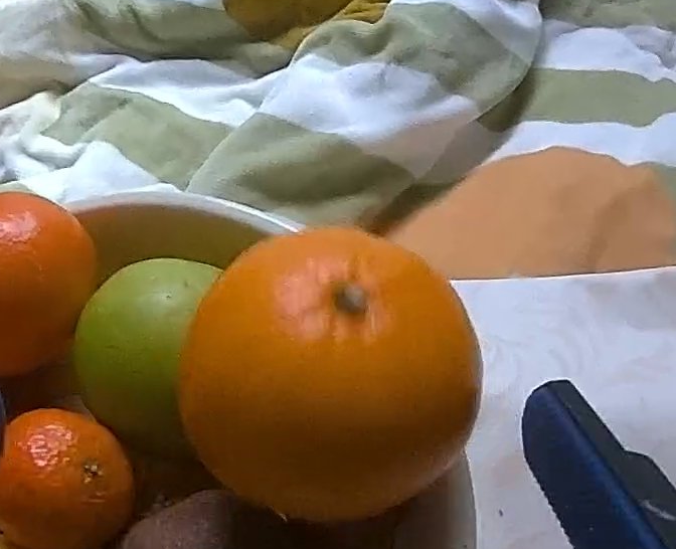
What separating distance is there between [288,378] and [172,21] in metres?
0.509

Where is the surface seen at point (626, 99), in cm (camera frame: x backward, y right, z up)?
(-43.7, 23.1, 13.1)

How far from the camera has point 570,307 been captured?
0.198 m

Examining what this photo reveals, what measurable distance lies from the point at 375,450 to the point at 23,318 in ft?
0.313

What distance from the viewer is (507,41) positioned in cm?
44.3

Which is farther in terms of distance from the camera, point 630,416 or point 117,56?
point 117,56

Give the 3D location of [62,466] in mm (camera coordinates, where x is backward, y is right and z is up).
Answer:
(-121, -58, -43)

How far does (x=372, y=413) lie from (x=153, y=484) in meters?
0.072

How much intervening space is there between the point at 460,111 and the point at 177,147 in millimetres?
223

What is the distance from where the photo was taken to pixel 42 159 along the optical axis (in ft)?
1.630

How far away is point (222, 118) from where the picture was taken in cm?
48.8

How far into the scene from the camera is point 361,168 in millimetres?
385

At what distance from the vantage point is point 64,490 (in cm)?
11.9

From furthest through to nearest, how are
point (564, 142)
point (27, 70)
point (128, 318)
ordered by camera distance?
point (27, 70) > point (564, 142) > point (128, 318)

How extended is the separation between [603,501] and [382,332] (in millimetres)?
48

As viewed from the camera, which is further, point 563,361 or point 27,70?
point 27,70

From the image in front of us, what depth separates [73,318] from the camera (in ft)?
0.493

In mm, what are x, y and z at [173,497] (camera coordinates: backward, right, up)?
(-140, -38, -55)

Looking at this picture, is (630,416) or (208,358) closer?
(208,358)

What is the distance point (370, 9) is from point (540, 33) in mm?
150

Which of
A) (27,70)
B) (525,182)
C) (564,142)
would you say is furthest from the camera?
(27,70)

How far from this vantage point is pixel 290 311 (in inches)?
4.25

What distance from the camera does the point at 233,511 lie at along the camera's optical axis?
12.9 cm
